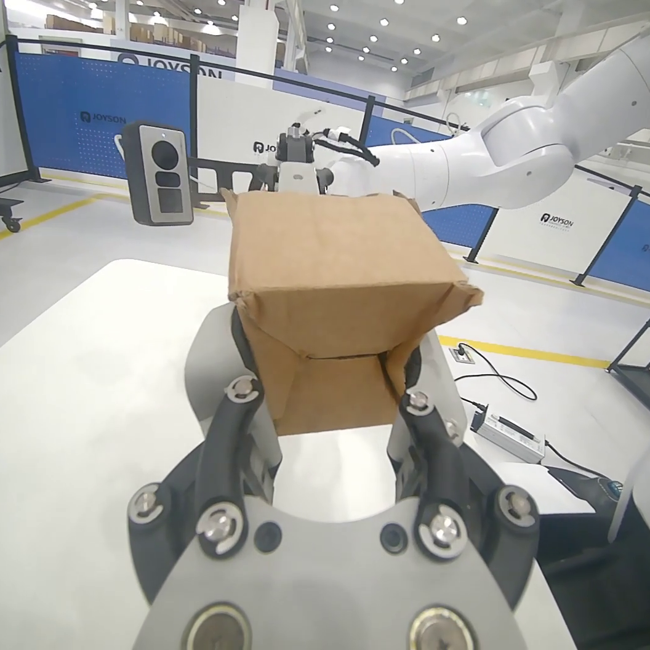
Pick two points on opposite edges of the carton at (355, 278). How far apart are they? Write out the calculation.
True span ≈ 9.6 cm
Edge pixels: (354, 197), (358, 426)
Span in pixels = √((358 - 354)² + (426 - 197)²) = 229 px
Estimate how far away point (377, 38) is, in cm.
491.4
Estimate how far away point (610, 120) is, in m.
0.269
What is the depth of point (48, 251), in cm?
162.8
